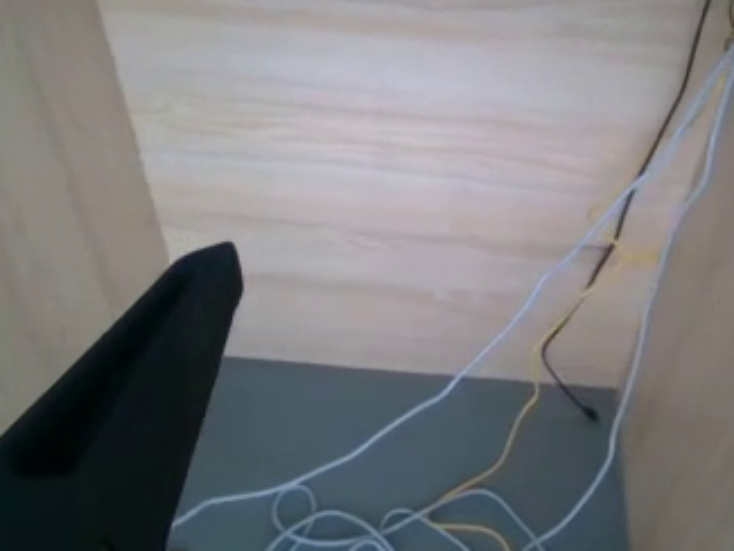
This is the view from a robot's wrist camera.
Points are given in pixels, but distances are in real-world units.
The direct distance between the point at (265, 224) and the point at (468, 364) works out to 394 mm.
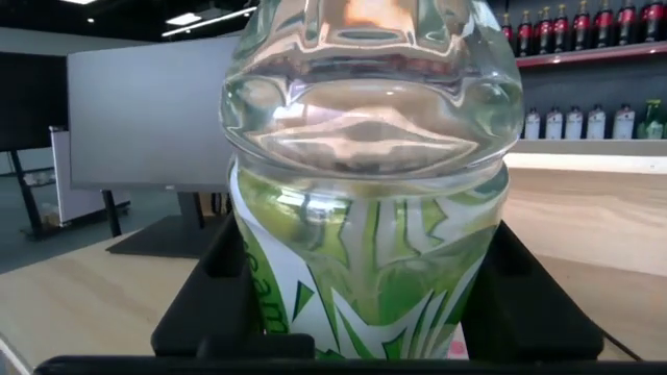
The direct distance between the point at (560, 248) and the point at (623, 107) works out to 1513 mm.
